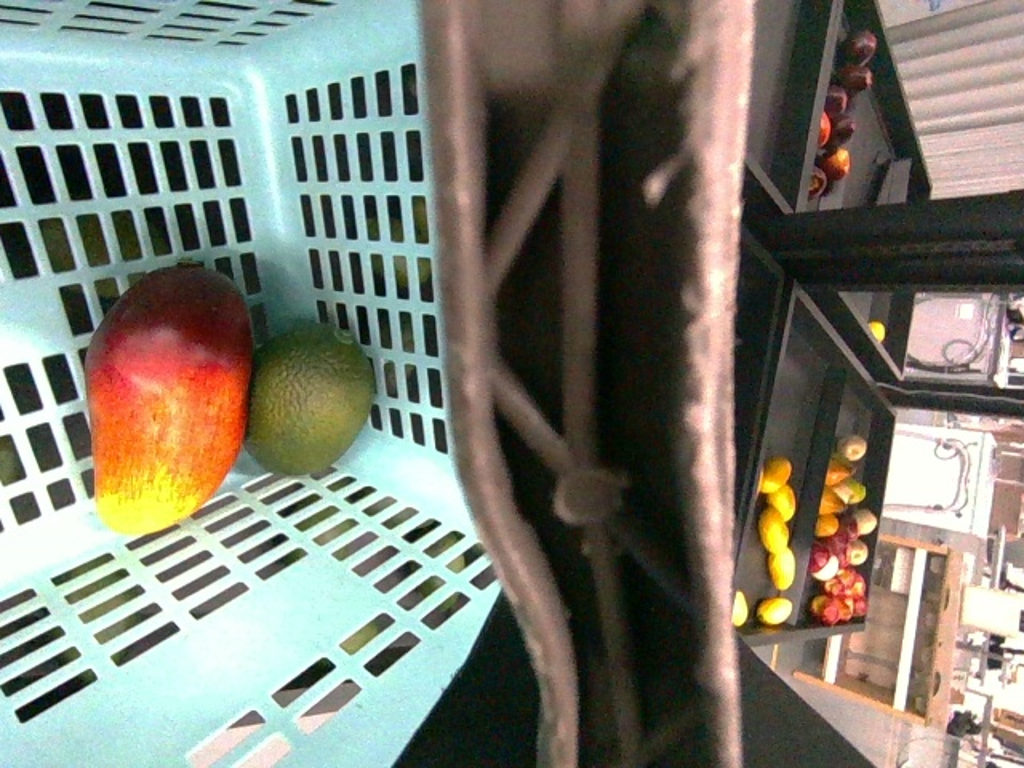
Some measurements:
measured distance the mango at (168,392) to the avocado at (308,399) ... 60 mm
distance camera to the avocado ... 282 mm
longest extent of the mango ... 106 mm
